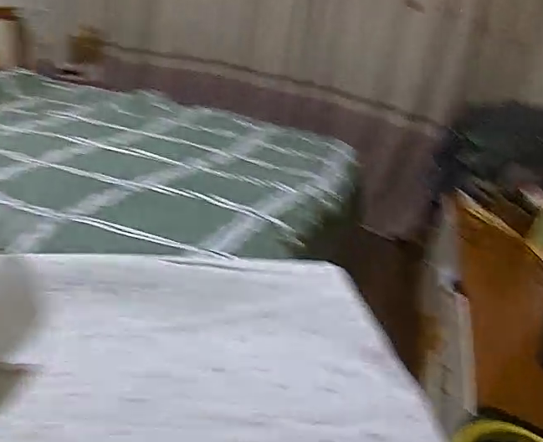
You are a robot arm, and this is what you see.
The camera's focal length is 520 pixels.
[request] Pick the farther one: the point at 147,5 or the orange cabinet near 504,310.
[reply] the point at 147,5
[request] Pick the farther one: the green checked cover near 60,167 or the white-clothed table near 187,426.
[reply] the green checked cover
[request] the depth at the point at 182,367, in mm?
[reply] approximately 410 mm
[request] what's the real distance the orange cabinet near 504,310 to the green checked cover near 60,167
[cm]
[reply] approximately 125.0 cm
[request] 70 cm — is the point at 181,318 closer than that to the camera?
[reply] yes
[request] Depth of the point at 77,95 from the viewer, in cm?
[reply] approximately 241.2 cm
